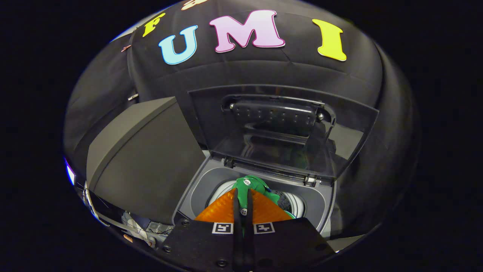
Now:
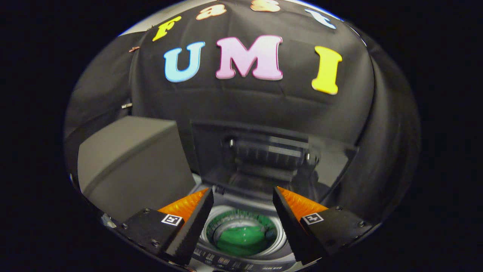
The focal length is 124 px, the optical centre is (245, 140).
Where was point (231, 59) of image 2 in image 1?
[227, 34]
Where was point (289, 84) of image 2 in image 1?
[294, 51]
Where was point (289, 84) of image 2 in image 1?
[294, 52]
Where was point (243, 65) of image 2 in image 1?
[241, 37]
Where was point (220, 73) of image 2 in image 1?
[219, 47]
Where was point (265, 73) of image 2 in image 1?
[266, 42]
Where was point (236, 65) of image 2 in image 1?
[234, 38]
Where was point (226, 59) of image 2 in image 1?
[223, 35]
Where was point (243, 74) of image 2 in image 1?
[243, 45]
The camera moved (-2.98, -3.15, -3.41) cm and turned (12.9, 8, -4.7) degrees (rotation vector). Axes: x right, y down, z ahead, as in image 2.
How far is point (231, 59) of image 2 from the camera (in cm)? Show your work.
Match in image 1: (227, 34)
Lens distortion: too large to triangulate
Depth by eye ≈ 60.3 cm
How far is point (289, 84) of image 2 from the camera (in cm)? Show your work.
Match in image 1: (294, 52)
Lens distortion: too large to triangulate
Depth by eye ≈ 62.4 cm
